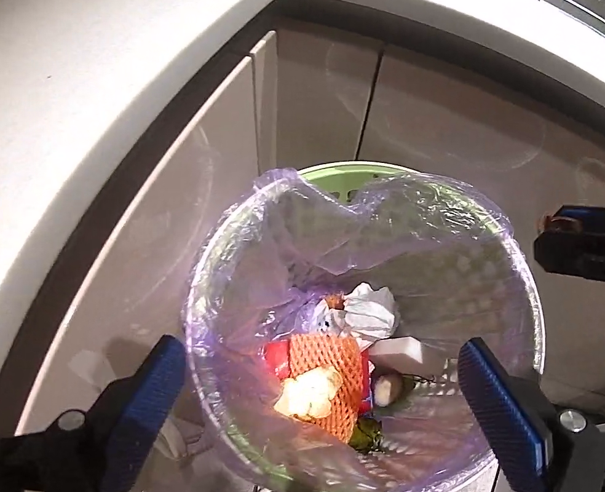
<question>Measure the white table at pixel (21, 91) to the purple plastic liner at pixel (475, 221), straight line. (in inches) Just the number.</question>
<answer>12.8</answer>
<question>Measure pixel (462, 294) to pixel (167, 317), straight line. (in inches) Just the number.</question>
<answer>9.8</answer>
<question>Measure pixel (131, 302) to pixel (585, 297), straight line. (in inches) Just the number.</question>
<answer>18.7</answer>
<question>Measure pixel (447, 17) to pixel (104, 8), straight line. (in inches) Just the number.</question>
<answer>8.0</answer>
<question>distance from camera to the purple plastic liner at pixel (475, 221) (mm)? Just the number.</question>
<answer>292</answer>
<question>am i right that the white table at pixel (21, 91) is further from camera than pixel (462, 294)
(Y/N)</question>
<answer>N</answer>
